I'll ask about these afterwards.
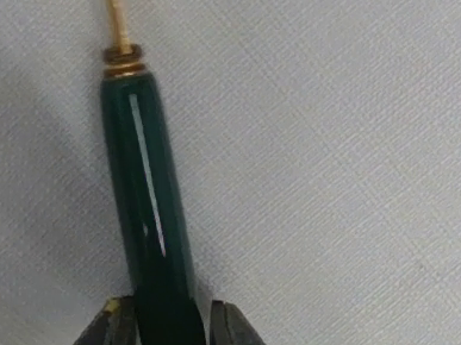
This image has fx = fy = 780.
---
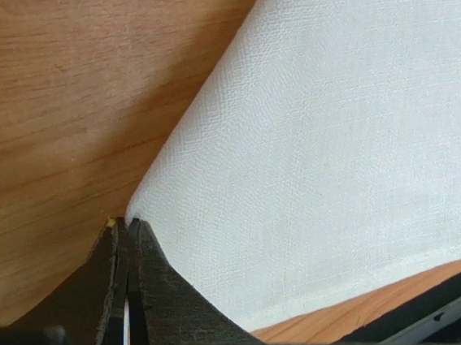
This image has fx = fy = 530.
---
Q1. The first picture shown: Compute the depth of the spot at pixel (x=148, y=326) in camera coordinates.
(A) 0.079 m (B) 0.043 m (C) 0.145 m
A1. C

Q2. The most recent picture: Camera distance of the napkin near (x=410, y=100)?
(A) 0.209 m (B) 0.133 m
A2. A

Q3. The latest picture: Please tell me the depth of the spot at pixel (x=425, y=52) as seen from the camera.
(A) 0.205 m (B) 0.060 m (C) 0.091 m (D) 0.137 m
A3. A

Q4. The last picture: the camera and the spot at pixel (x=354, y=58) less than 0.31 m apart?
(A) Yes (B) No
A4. A

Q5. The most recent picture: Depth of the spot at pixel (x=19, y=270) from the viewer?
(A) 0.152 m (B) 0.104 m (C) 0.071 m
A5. A

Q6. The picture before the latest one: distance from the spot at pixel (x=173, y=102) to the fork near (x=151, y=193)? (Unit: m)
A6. 0.018 m

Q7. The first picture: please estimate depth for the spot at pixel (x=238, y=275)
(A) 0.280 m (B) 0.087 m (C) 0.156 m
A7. C

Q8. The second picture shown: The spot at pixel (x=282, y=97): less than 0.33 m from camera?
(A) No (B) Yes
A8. B

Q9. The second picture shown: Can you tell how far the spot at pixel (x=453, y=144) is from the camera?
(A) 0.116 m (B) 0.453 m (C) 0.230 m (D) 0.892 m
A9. C

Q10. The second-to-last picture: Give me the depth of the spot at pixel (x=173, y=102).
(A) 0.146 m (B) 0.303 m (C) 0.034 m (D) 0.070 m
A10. A

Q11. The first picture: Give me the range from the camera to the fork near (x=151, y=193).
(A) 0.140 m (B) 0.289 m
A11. A

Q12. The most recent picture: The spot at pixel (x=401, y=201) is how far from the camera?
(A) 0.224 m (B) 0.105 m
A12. A

